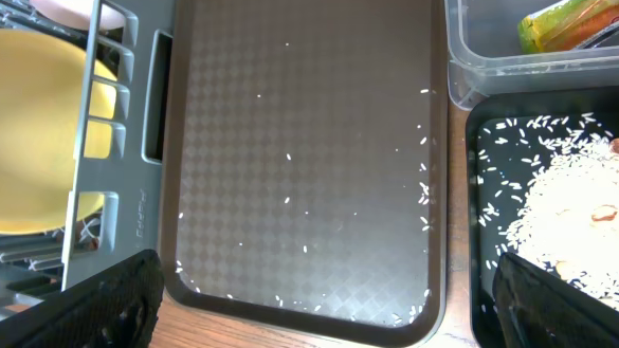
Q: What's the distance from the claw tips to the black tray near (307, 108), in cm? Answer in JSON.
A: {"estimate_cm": 25.8}
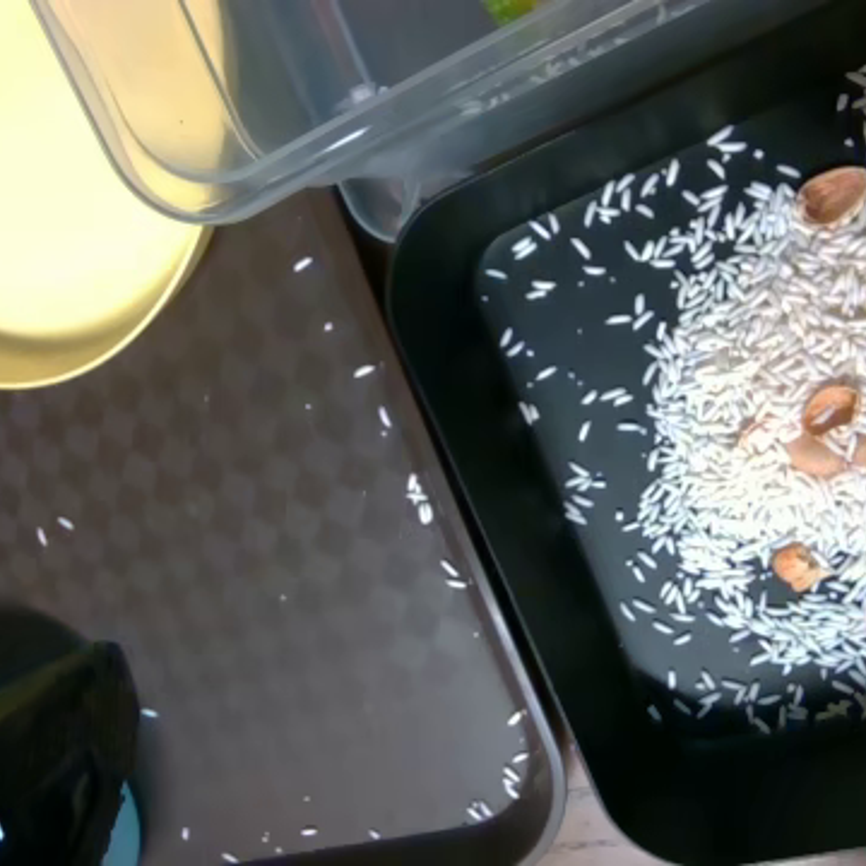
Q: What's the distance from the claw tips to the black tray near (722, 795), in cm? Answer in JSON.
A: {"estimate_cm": 15.8}
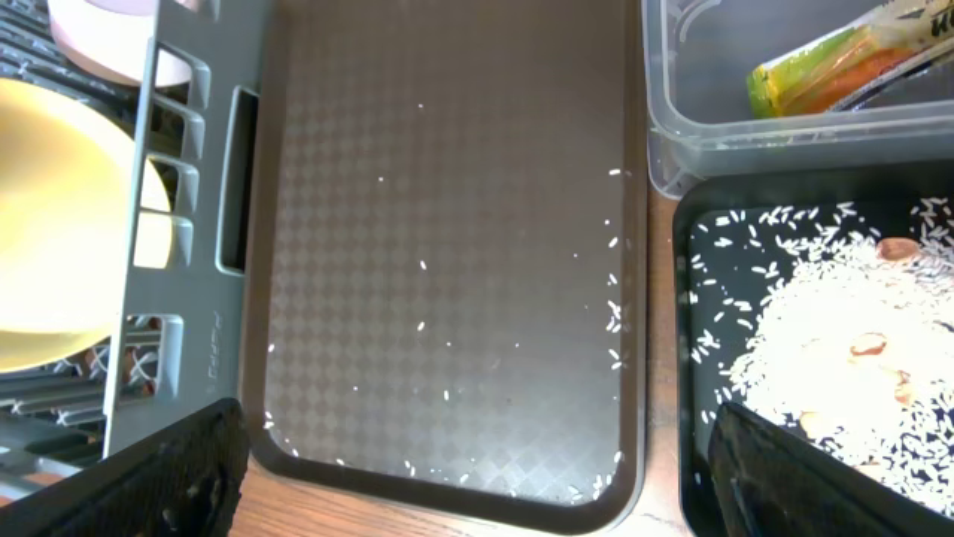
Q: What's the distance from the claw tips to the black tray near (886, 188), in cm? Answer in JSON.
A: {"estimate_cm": 26.9}
